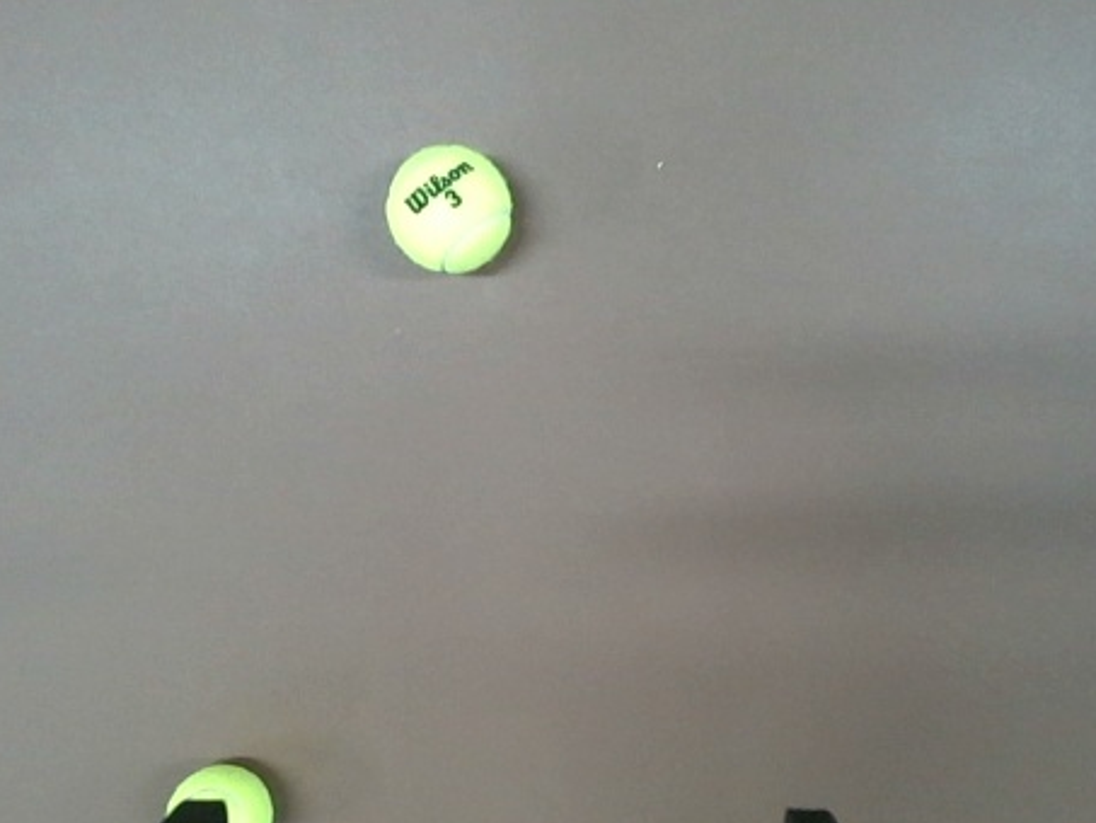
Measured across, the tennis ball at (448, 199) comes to 67 mm.
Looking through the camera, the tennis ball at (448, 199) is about 493 mm away.
